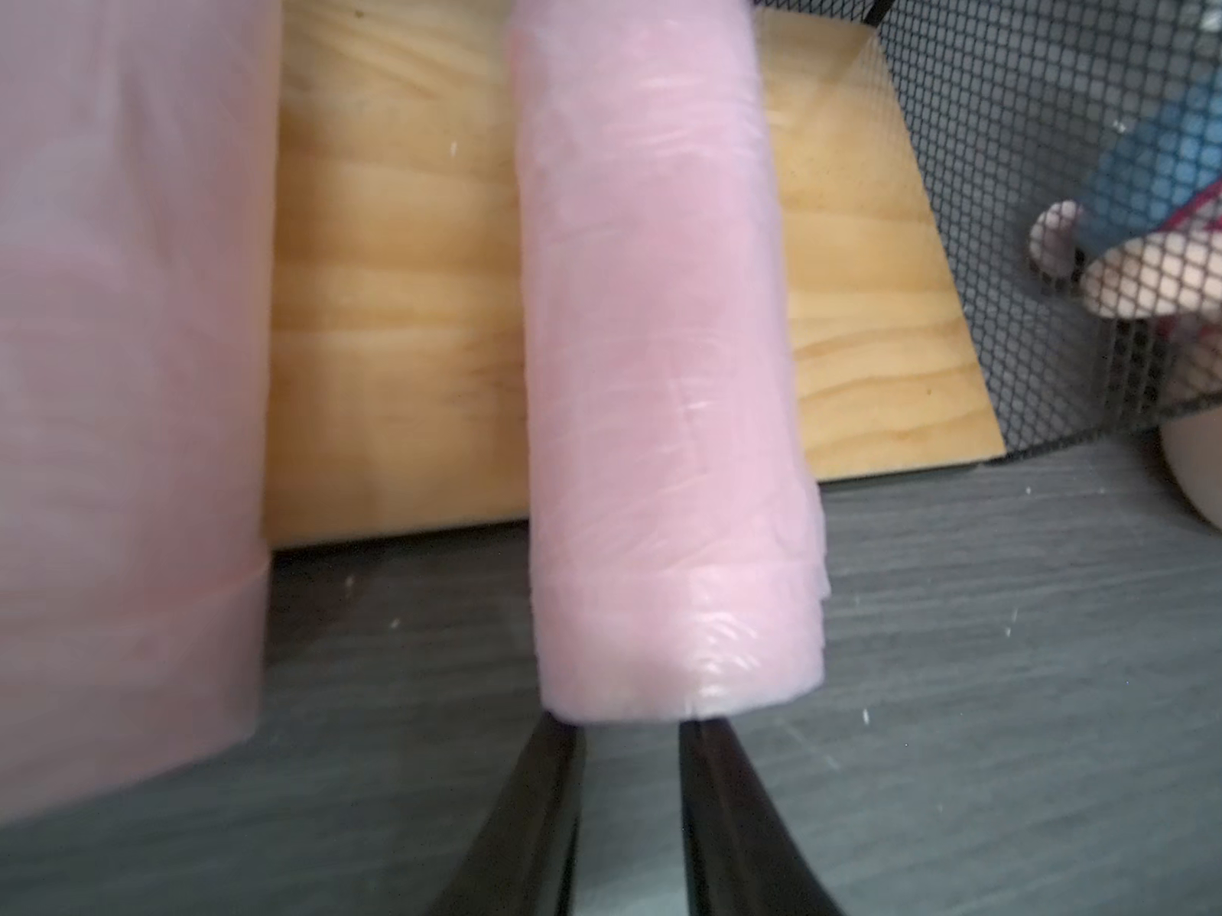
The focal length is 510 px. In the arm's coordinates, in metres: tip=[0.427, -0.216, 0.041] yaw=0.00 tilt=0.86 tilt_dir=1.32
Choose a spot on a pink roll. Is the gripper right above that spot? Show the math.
Pink roll: at (661, 397)
Where the gripper would land: (597, 717)
Error right in the image ≈ -0.003 m
Error up in the image ≈ 0.048 m
Image right, in the arm's axes = (cos(yaw), sin(yaw)) = (cos(0.00), sin(0.00)) = (1.000, 0.000)
Image up, in the arm's axes = (-sin(yaw), cos(yaw)) = (0.000, 1.000)
Move = error right × image right + error up × image up = -0.003 × (1.000, 0.000) + 0.048 × (0.000, 1.000) = (-0.003, 0.048) m
Goal = tip + move = (0.427, -0.216) + (-0.003, 0.048) = (0.424, -0.168) m
Length of the move = √((-0.003)² + 0.048²) = 0.048 m
Lined up (within 0.02 m)? 0.048 ≥ 0.02, so no
